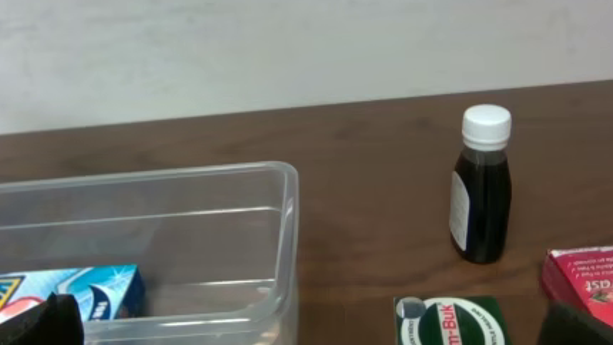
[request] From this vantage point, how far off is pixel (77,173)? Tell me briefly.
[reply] Estimated at 20.7 inches.
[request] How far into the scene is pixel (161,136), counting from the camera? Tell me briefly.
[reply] Its depth is about 23.2 inches.
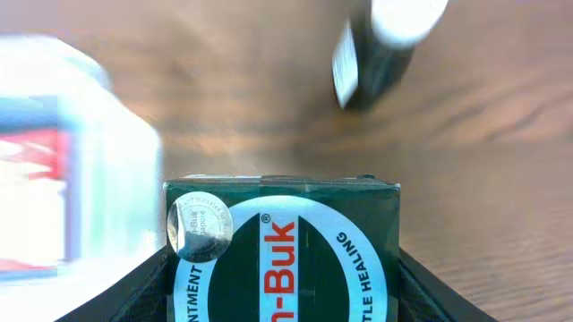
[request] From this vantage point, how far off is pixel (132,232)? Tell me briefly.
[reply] Estimated at 8.6 inches.
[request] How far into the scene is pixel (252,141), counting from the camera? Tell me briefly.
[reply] Its depth is about 9.1 inches.
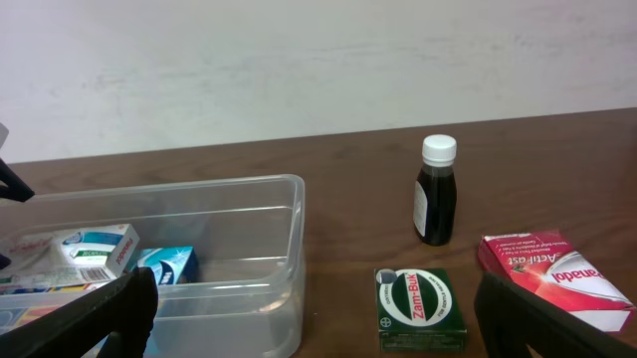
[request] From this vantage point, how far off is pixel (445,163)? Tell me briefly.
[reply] Estimated at 11.5 inches.
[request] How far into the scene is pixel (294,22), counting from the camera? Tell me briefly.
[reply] Its depth is about 19.9 inches.
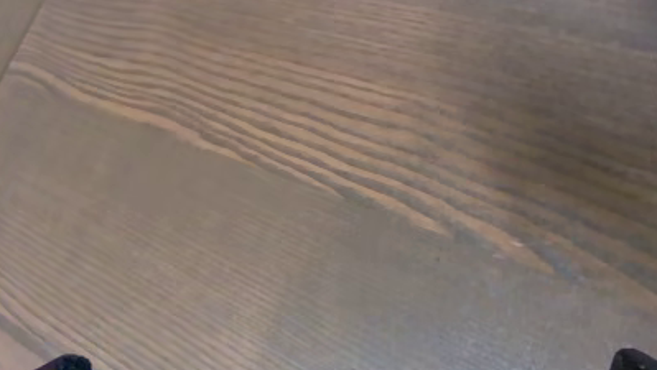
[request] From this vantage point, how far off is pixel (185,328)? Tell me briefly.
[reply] Estimated at 14.2 inches.
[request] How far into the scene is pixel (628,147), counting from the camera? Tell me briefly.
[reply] Its depth is about 11.4 inches.
